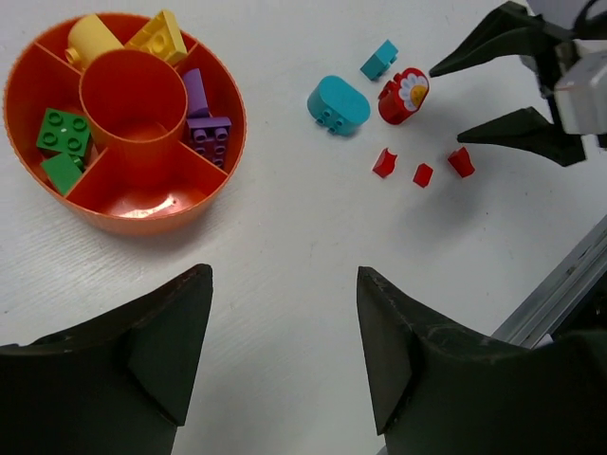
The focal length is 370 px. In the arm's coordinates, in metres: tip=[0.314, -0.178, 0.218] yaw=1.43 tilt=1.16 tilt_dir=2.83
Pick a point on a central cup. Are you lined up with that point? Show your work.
Central cup: at (133, 95)
Going straight down, the gripper lands at: (208, 300)
Gap right in the image ≈ -0.075 m
Gap up in the image ≈ 0.140 m
Image right, in the arm's axes = (cos(yaw), sin(yaw)) = (cos(1.43), sin(1.43)) = (0.140, 0.990)
Image up, in the arm's axes = (-sin(yaw), cos(yaw)) = (-0.990, 0.140)
Move = gap right · image right + gap up · image up = -0.075 · (0.140, 0.990) + 0.140 · (-0.990, 0.140) = (-0.149, -0.055) m
Target = tip + move = (0.314, -0.178) + (-0.149, -0.055) = (0.165, -0.233) m
Distance to move = √((-0.149)² + (-0.055)²) = 0.159 m
Lined up (within 0.02 m)? 0.159 ≥ 0.02, so no
